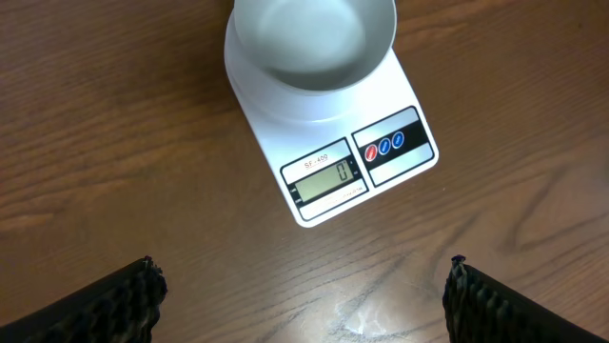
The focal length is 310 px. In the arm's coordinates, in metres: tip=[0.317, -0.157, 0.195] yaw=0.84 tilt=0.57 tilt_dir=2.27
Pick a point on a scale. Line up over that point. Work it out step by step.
Scale: pixel (347, 143)
Going straight down, the gripper lands at: (287, 229)
Offset right in the image ≈ 0.054 m
Offset up in the image ≈ 0.081 m
Image right, in the arm's axes = (cos(yaw), sin(yaw)) = (cos(0.84), sin(0.84)) = (0.667, 0.745)
Image up, in the arm's axes = (-sin(yaw), cos(yaw)) = (-0.745, 0.667)
Move = offset right * image right + offset up * image up = 0.054 * (0.667, 0.745) + 0.081 * (-0.745, 0.667) = (-0.024, 0.094) m
Goal = tip + move = (0.317, -0.157) + (-0.024, 0.094) = (0.293, -0.063) m
Distance to move = sqrt((-0.024)^2 + 0.094^2) = 0.097 m
Lined up to begin with (within 0.02 m)? 0.097 >= 0.02, so no
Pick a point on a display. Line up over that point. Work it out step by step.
Display: pixel (335, 175)
Going straight down, the gripper lands at: (287, 229)
Offset right in the image ≈ 0.043 m
Offset up in the image ≈ 0.051 m
Image right, in the arm's axes = (cos(yaw), sin(yaw)) = (cos(0.84), sin(0.84)) = (0.667, 0.745)
Image up, in the arm's axes = (-sin(yaw), cos(yaw)) = (-0.745, 0.667)
Move = offset right * image right + offset up * image up = 0.043 * (0.667, 0.745) + 0.051 * (-0.745, 0.667) = (-0.009, 0.066) m
Goal = tip + move = (0.317, -0.157) + (-0.009, 0.066) = (0.308, -0.091) m
Distance to move = sqrt((-0.009)^2 + 0.066^2) = 0.067 m
Lined up to begin with (within 0.02 m)? 0.067 >= 0.02, so no
